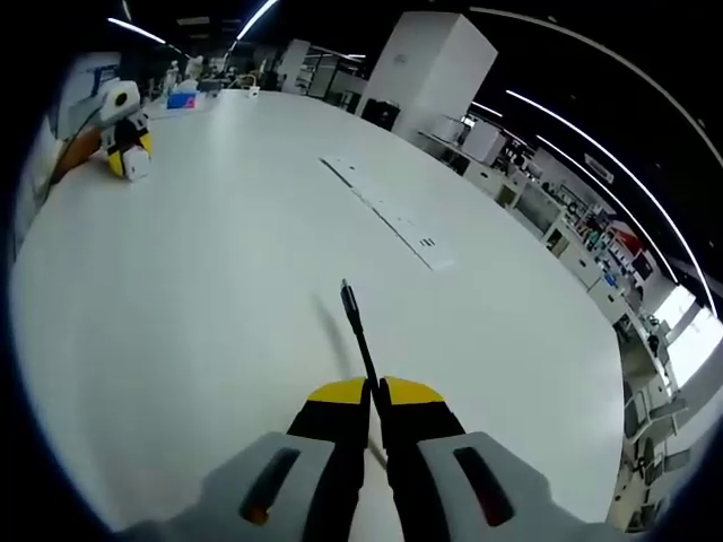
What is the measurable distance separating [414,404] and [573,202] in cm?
637.5

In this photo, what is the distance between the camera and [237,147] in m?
0.323

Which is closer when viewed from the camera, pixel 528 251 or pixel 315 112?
pixel 528 251

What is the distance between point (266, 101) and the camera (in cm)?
82.7

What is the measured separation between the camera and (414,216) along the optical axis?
0.340 metres

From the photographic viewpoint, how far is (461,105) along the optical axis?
2.607 m

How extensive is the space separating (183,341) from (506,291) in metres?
0.350

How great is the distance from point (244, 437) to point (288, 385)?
4.1 cm

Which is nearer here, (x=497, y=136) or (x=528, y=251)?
(x=528, y=251)

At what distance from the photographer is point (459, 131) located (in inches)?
88.77

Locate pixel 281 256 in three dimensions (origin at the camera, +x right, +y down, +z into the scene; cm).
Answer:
(-7.7, -1.5, 18.7)

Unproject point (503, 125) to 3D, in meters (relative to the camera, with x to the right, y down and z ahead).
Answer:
(3.105, -3.634, 4.348)

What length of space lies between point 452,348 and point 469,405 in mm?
52

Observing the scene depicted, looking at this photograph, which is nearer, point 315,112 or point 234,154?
point 234,154

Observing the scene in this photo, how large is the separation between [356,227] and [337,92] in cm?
593.7

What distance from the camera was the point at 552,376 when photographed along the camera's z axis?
20.4cm

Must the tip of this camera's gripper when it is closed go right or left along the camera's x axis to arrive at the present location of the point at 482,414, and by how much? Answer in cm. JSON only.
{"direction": "right", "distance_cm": 7.0}

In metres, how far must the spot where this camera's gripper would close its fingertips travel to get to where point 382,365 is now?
0.025

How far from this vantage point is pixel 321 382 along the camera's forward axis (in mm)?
127

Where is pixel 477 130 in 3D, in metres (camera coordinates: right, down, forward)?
(1.035, -1.474, 1.942)

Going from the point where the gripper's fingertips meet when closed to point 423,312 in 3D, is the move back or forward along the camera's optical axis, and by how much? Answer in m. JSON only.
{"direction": "forward", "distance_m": 0.076}

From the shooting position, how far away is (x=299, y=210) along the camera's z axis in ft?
0.803

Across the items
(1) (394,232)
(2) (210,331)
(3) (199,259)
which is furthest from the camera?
(1) (394,232)

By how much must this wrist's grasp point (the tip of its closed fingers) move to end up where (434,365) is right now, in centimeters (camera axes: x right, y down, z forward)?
(3.3, 1.2, 3.9)

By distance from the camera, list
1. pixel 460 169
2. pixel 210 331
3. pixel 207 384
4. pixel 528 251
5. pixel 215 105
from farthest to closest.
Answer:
pixel 460 169 → pixel 215 105 → pixel 528 251 → pixel 210 331 → pixel 207 384

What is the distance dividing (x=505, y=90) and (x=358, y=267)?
18.260 ft

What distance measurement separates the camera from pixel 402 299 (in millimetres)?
205
